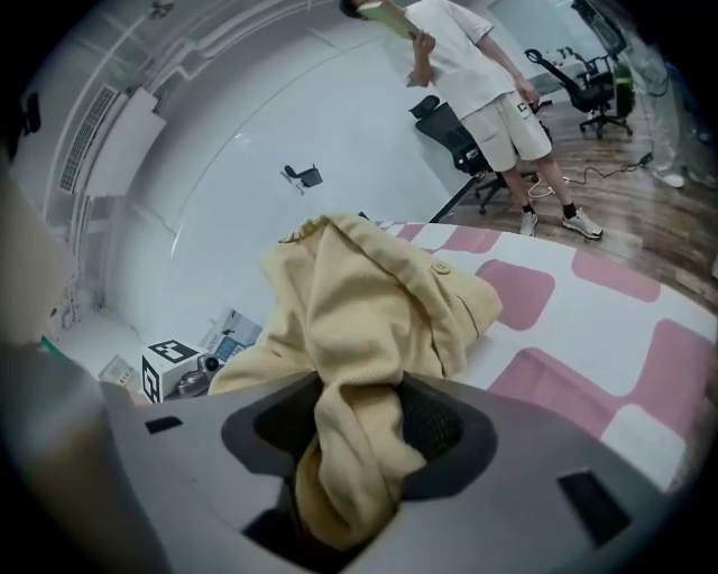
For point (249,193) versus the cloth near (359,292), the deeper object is point (249,193).
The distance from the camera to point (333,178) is 1.40 m.
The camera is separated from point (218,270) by 1.43 m.
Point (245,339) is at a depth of 0.27 m.
